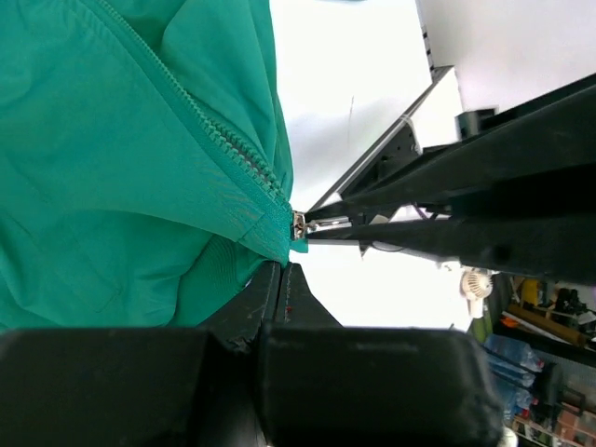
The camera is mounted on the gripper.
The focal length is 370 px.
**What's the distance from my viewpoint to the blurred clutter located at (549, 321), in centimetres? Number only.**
396.2

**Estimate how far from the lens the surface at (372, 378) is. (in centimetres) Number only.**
3.1

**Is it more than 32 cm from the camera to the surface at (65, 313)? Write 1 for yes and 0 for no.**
0

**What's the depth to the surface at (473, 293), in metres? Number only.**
0.816

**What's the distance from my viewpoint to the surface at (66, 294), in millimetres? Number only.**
217

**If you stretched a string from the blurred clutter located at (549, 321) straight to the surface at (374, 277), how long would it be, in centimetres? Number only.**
439.3

